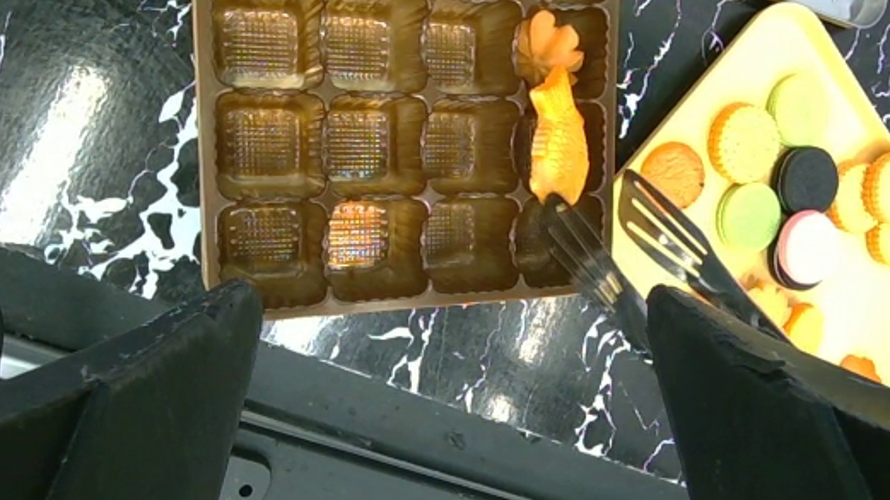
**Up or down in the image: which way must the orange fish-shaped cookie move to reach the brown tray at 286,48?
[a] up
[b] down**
a

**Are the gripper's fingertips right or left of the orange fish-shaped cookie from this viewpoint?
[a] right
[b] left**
b

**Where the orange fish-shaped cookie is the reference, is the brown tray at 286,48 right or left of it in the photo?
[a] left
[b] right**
a

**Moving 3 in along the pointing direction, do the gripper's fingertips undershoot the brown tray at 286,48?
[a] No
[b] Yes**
b

